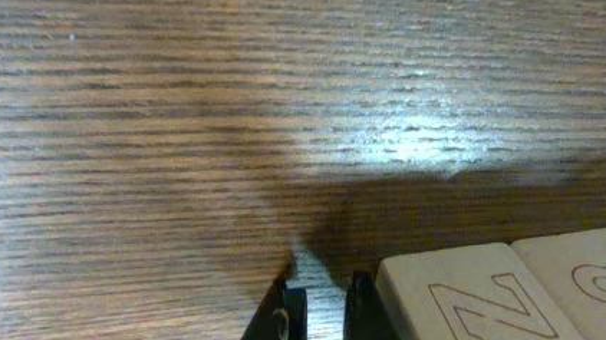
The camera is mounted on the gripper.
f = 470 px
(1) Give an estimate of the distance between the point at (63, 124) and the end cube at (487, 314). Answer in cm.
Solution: 7.7 cm.
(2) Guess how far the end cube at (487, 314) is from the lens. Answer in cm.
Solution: 8.3 cm.
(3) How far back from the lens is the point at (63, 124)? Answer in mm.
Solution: 69 mm.
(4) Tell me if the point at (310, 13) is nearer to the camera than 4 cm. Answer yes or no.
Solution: No.
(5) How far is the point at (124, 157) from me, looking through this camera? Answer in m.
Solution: 0.074 m.
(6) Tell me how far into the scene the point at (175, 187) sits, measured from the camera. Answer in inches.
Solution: 3.1 in.
